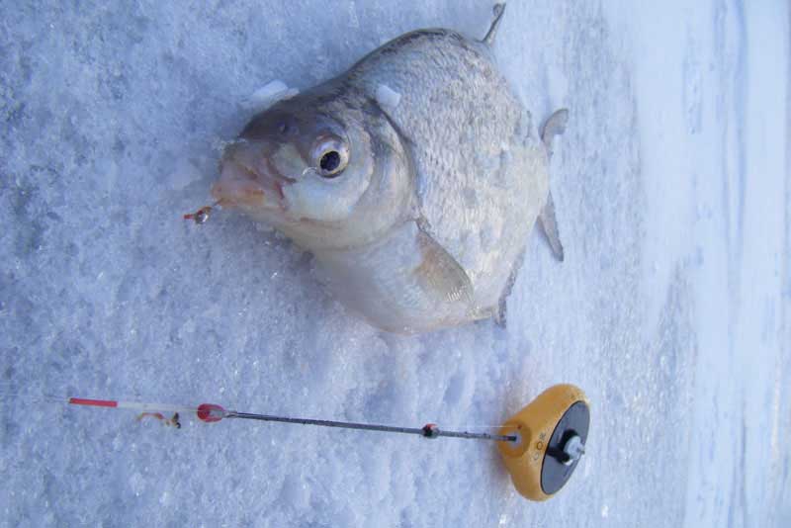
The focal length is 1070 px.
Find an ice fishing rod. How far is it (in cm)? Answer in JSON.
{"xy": [518, 436], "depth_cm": 41.9}
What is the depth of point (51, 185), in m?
0.29
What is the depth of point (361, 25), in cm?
36.9
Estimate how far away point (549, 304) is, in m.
0.47
